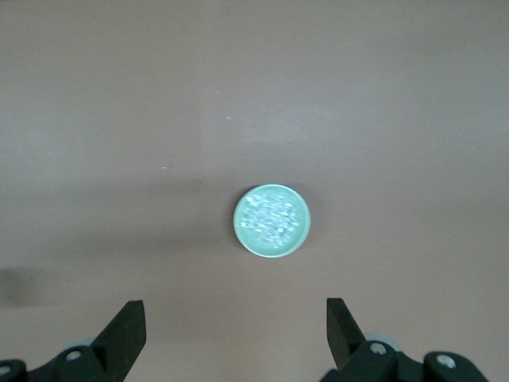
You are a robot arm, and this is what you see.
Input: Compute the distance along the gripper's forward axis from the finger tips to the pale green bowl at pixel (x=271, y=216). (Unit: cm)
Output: Approx. 41.9 cm.
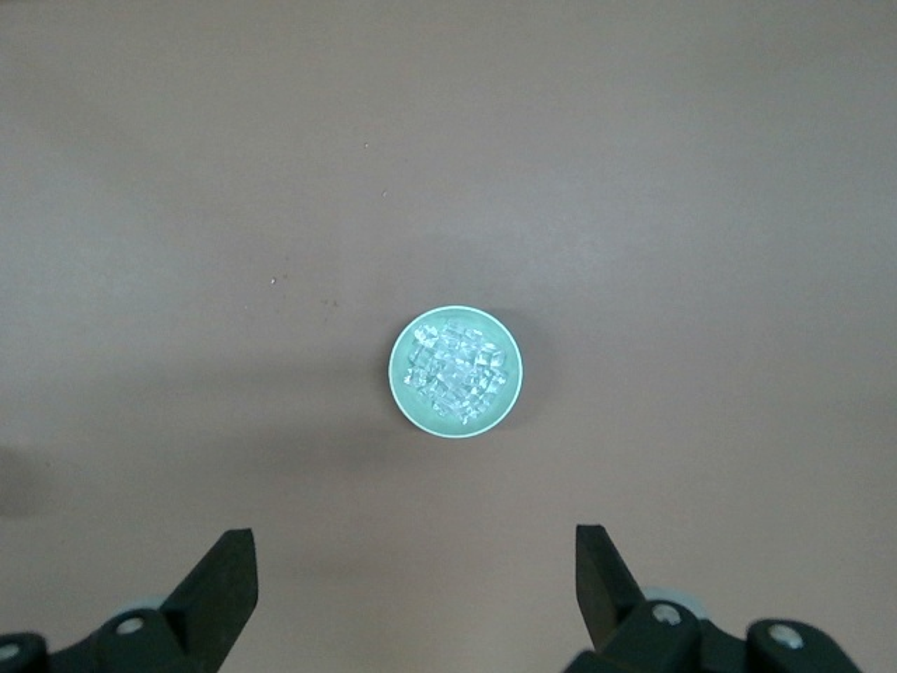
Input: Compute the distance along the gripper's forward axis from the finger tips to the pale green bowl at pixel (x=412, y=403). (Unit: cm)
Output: Approx. 40.6 cm.
